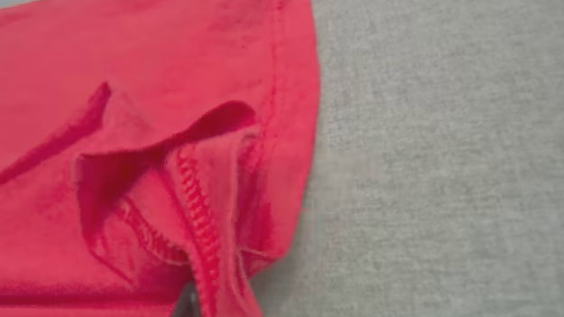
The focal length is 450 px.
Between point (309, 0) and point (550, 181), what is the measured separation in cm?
12.3

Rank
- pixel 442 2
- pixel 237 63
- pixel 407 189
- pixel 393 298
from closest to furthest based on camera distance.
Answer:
pixel 393 298
pixel 407 189
pixel 237 63
pixel 442 2

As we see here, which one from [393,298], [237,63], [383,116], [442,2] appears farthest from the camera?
[442,2]

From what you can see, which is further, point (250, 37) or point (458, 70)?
point (250, 37)

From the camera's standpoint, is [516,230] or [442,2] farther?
[442,2]

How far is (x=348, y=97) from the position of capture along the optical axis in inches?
6.42

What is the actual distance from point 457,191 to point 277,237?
5.1 cm

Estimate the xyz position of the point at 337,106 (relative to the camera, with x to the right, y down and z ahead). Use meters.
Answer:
(0.018, -0.017, 0.160)

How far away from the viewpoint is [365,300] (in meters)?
0.110

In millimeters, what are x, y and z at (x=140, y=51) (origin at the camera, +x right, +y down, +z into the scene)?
(-62, -46, 199)

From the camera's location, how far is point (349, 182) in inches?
5.34

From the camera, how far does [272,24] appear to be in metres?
0.194

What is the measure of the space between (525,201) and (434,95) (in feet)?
0.155

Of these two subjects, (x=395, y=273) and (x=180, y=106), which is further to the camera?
(x=180, y=106)

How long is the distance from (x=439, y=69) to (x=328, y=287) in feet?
0.298

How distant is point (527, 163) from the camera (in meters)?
0.134

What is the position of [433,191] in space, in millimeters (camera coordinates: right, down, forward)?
(41, 9, 131)

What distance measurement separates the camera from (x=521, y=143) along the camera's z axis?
0.458 ft

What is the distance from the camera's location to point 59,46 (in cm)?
22.1

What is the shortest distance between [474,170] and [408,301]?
0.148ft

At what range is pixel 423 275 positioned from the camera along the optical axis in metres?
0.113

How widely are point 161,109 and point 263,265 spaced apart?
8.0 cm

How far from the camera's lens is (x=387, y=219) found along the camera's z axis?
12.6cm
